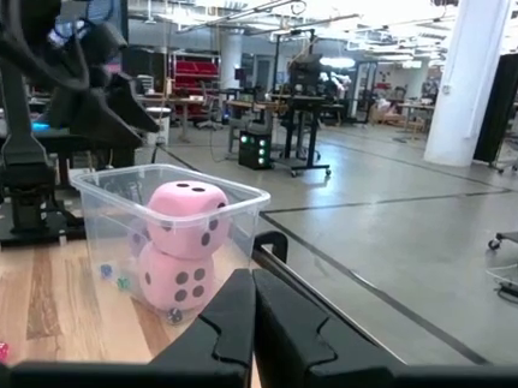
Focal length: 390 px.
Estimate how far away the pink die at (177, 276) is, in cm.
52.4
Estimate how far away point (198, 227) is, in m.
0.457
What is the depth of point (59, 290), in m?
0.558
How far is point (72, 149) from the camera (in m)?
1.077
